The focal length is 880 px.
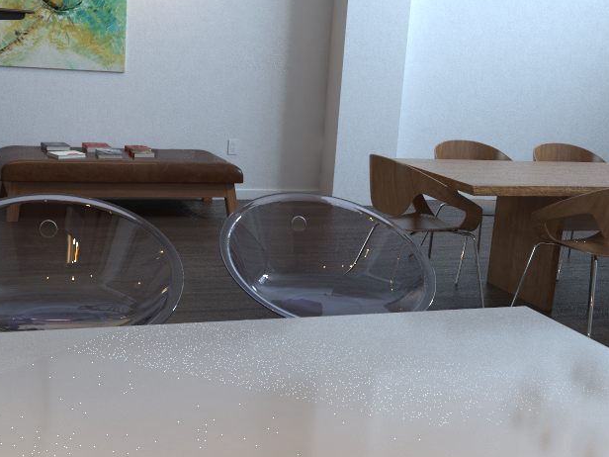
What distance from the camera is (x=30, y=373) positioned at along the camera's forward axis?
137 centimetres

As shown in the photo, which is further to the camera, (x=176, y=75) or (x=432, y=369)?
(x=176, y=75)

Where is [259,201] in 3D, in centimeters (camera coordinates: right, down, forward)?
(-11, -7, 222)

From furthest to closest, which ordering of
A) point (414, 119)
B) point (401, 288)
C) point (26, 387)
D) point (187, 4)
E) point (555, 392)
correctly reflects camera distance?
1. point (414, 119)
2. point (187, 4)
3. point (401, 288)
4. point (555, 392)
5. point (26, 387)

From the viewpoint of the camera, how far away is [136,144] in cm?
736

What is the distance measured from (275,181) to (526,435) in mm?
6678

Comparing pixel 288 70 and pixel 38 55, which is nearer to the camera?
pixel 38 55

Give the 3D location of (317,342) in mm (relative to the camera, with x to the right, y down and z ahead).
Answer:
(24, 210, 1616)

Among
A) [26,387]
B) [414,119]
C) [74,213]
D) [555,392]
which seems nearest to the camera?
[26,387]

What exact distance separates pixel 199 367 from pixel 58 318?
56 centimetres

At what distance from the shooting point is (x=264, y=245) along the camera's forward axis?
2210mm

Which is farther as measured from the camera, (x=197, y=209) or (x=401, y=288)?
(x=197, y=209)

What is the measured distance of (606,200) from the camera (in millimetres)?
4334

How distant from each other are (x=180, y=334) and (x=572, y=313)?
386cm

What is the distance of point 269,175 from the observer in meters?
7.87

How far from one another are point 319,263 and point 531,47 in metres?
6.92

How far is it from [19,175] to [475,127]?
4414mm

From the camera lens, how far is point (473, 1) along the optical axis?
823 cm

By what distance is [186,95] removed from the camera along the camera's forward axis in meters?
7.43

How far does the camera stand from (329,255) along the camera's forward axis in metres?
2.29

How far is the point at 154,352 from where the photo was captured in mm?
1503

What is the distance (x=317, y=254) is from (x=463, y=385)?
2.86 ft

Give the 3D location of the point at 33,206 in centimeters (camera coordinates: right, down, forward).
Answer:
(-62, -5, 199)
